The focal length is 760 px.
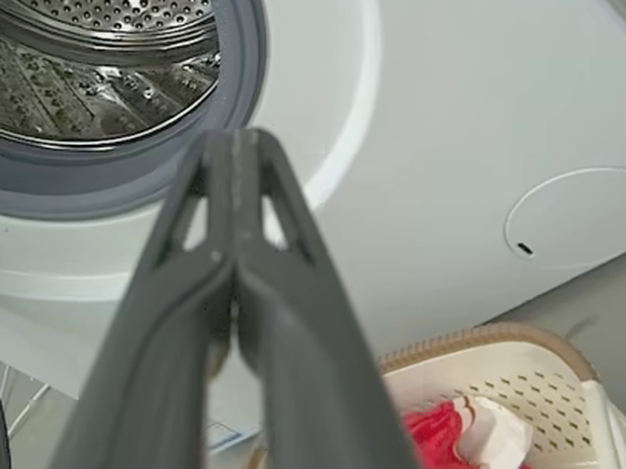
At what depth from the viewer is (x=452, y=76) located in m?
0.50

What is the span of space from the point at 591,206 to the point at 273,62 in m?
0.27

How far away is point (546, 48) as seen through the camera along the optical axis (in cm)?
49.0

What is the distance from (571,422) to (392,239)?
0.18m

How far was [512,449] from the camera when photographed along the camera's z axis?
579 millimetres

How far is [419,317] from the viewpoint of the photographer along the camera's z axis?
0.70 meters

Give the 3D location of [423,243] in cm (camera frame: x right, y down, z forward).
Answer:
(8.4, 0.5, 62.5)

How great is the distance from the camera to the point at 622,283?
67.5cm

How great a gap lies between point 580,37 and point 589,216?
0.553ft

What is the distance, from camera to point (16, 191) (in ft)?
1.99

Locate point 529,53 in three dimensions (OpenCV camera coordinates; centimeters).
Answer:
(13.6, -11.6, 49.3)

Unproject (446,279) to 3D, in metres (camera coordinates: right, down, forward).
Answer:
(0.107, 0.034, 0.659)

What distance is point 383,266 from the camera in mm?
644

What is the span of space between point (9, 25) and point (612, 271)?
2.310 ft

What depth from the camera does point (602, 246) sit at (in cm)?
63.9

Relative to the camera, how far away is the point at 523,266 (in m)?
0.65
